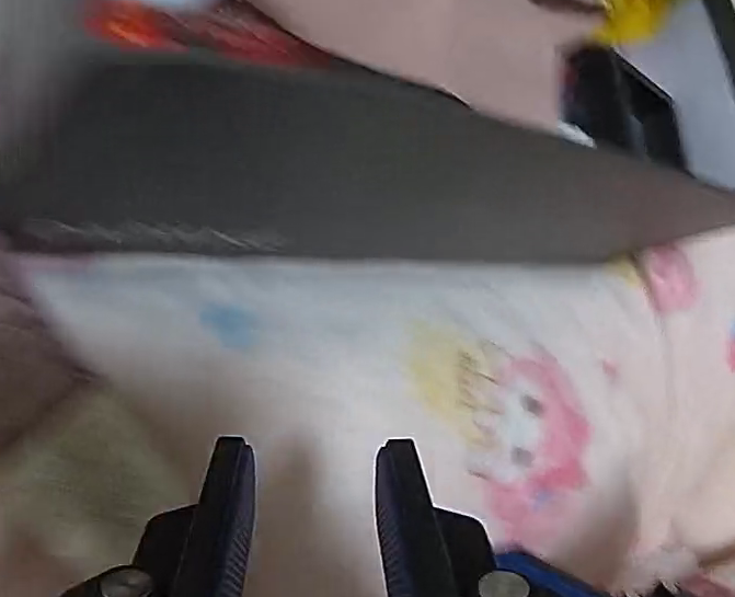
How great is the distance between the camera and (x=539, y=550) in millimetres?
249

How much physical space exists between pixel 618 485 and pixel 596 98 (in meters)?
0.173

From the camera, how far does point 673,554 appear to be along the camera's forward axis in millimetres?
340

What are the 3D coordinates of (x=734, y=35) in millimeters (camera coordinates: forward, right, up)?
(269, 177, 123)

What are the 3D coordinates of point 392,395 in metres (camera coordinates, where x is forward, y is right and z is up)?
(0.211, 0.008, -0.031)

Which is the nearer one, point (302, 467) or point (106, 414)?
point (106, 414)

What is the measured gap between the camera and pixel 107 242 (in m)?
0.163

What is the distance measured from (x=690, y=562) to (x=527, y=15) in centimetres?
30.6

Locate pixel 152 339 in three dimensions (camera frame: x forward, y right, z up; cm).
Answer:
(17.2, -5.7, -1.1)

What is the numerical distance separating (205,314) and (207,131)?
0.083 metres

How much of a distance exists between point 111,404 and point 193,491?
32mm

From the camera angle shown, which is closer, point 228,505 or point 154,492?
point 228,505

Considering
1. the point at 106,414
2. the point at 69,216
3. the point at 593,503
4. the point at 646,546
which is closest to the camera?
the point at 69,216

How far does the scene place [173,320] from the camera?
6.98 inches

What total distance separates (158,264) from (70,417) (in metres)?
0.051

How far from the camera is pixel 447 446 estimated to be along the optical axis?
0.218 m

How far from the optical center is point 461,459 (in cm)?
22.1

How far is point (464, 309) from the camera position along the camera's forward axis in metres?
0.251

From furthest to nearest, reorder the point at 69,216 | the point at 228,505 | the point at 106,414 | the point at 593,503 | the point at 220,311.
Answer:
the point at 593,503 → the point at 220,311 → the point at 106,414 → the point at 69,216 → the point at 228,505

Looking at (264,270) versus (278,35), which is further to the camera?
(264,270)

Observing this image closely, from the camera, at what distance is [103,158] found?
4.42 inches

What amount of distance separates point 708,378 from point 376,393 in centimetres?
22.8

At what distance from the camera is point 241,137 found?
0.115 metres
